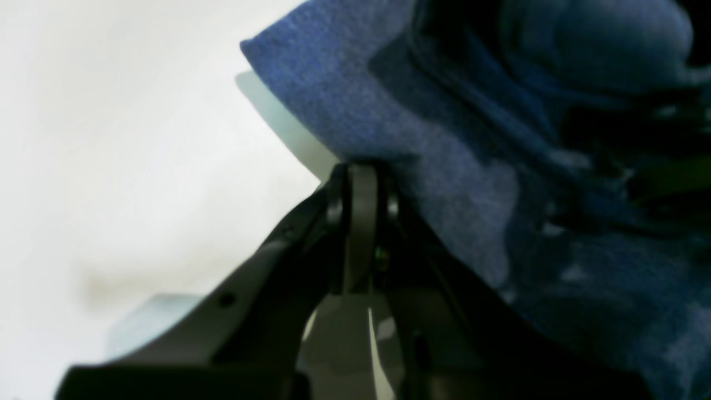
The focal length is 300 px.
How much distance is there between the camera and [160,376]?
38 mm

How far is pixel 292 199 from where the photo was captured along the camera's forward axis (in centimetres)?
11.9

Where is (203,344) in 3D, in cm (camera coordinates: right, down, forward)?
(-2.7, 2.4, 5.1)

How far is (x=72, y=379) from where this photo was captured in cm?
3.7

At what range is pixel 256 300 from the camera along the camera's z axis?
6.2 centimetres

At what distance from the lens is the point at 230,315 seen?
0.057 metres

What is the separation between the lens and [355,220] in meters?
0.092

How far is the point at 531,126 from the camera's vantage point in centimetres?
11.4

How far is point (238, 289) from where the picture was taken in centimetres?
6.4

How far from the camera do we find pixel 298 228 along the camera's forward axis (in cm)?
8.5
